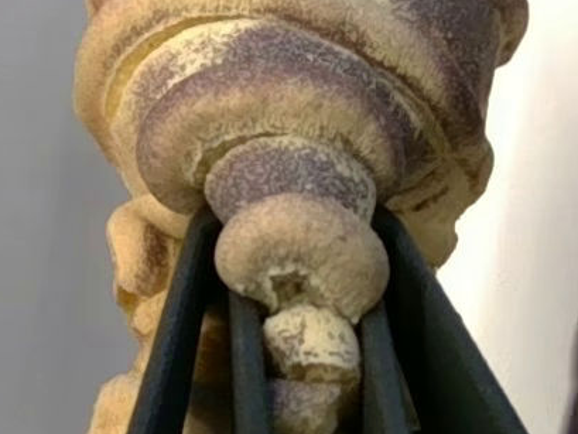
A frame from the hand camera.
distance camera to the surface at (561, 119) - 249 millimetres
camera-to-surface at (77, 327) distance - 251 millimetres
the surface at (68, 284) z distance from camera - 248 millimetres
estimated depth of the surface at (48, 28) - 240 millimetres
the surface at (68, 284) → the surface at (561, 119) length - 140 millimetres
